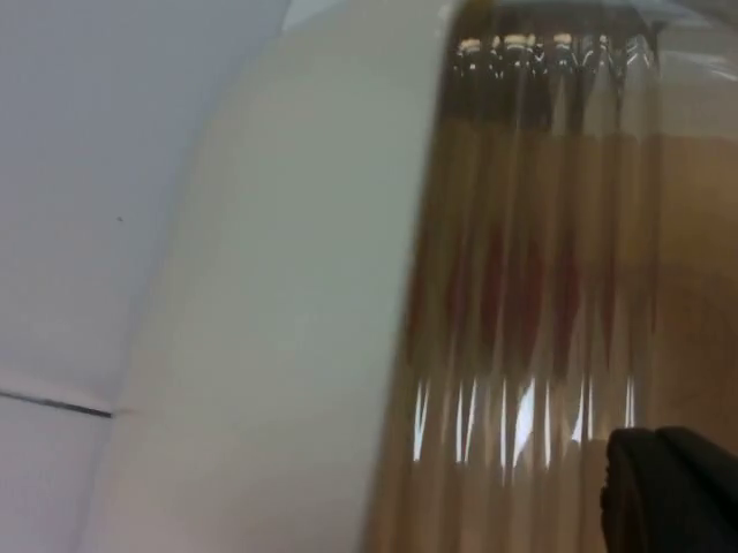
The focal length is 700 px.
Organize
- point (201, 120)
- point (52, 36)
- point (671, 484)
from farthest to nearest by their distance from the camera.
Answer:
point (201, 120), point (52, 36), point (671, 484)

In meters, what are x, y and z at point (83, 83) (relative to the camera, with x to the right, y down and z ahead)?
(-0.155, -0.110, 0.382)

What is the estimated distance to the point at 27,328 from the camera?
376 mm

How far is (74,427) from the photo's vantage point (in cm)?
42.4

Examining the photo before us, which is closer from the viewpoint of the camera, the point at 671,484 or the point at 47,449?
the point at 671,484

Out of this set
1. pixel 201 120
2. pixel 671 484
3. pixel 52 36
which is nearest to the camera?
pixel 671 484

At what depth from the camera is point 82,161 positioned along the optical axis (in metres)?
0.391

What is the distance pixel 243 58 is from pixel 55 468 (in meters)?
0.300

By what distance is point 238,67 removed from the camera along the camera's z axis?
1.650 ft

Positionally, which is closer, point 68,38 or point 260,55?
point 68,38

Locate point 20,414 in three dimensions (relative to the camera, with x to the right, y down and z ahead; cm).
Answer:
(-19.0, 6.7, 38.5)

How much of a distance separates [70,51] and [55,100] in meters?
0.027

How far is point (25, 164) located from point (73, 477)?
0.191 m

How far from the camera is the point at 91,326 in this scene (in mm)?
419

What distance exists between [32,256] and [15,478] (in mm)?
124

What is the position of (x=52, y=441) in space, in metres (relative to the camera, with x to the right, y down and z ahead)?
(-0.184, 0.088, 0.410)

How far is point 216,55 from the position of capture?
0.480 meters

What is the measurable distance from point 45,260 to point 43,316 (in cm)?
3.0

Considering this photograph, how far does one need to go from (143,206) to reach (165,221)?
2.3 cm

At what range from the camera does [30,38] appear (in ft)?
1.138

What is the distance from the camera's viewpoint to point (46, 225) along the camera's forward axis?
1.233 feet

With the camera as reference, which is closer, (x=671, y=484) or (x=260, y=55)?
(x=671, y=484)

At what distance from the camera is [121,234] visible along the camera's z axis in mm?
428
